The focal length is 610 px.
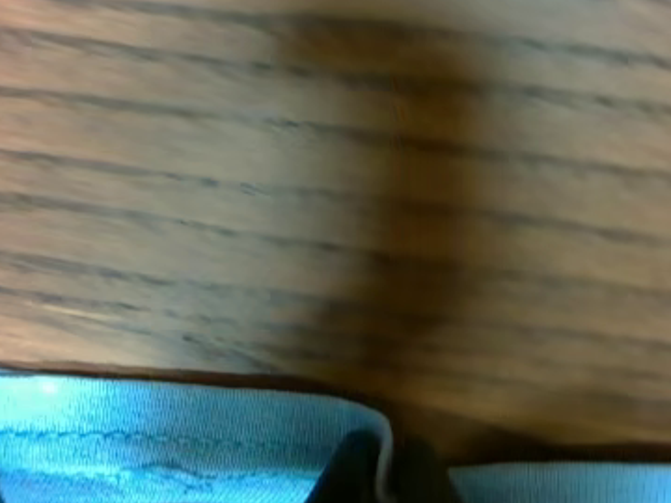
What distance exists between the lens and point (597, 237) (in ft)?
0.285

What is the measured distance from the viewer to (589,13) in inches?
3.10

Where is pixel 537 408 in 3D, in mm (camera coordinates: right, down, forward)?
(33, 25, 95)

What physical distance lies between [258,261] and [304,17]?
35 millimetres

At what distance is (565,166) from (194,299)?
0.059m

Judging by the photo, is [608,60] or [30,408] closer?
[608,60]

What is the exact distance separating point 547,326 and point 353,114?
44mm

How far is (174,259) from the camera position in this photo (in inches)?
3.65

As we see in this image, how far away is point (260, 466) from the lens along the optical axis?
0.324ft

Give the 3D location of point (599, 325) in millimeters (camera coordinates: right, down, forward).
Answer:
(41, 11, 90)

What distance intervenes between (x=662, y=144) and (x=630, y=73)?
0.011 m

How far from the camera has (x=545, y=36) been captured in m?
0.080

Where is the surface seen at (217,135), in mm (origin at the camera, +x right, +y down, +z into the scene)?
(-16, -17, 87)

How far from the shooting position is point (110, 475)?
10.2 cm

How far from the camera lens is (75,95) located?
8.7 cm

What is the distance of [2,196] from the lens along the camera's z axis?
0.302 ft

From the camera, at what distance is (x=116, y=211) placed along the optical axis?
0.091 meters

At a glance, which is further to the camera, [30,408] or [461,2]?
[30,408]
